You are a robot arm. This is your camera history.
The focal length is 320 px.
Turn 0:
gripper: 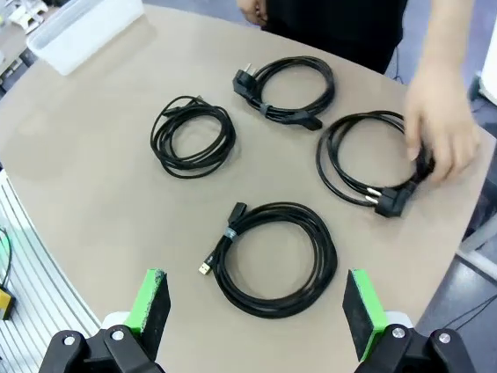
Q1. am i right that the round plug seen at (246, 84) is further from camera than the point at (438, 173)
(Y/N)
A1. Y.

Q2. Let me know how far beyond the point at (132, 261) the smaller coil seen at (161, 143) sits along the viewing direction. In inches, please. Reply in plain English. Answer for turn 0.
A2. Roughly 3.0 in farther from the camera.

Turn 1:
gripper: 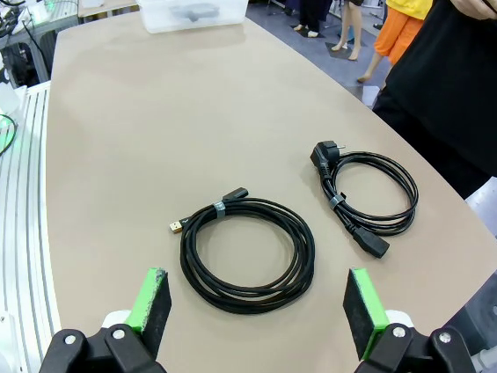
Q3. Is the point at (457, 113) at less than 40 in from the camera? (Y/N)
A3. Y.

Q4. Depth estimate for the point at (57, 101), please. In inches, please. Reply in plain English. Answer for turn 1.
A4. Roughly 22.3 in from the viewpoint.

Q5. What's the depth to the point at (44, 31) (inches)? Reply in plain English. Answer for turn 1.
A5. It's roughly 58.1 in from the lens.

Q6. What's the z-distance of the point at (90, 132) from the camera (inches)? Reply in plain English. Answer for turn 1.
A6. Around 19.7 in.

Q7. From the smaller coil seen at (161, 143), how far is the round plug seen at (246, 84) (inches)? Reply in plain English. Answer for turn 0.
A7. 6.8 in or so.

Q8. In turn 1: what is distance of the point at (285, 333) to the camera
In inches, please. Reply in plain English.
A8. Roughly 11.9 in.

